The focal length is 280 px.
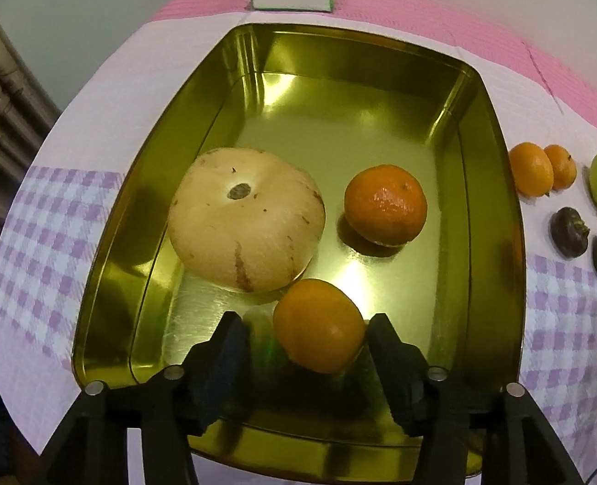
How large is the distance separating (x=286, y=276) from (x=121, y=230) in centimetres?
7.6

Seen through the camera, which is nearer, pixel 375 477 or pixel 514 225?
pixel 375 477

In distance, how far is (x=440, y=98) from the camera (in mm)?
175

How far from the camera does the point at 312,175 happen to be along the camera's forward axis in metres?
0.160

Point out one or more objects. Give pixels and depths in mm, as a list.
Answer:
- mandarin (386, 204): 117 mm
- pale melon (246, 218): 96 mm
- orange (320, 325): 100 mm
- gold-lined red tin (493, 209): 121 mm

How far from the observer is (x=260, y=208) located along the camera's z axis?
9.8cm

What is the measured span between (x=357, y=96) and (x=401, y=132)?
0.144ft

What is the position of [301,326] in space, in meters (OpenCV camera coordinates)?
(0.001, 0.031, 0.101)

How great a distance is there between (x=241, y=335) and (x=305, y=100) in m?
0.159

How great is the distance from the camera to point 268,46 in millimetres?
169

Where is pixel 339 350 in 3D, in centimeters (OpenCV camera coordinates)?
(1.5, 4.1, 10.0)

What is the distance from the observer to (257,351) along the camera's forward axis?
127 millimetres

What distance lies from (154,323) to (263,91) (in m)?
0.171

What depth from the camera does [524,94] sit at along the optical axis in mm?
203

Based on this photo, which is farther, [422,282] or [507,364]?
[422,282]

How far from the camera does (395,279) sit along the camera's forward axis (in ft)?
0.453

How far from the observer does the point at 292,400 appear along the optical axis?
118 mm
